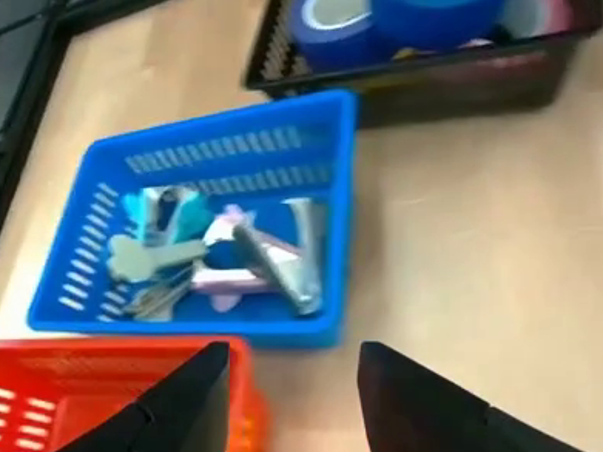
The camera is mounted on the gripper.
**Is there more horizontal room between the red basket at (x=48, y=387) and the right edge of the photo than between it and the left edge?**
yes

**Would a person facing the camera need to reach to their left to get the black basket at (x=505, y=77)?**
yes

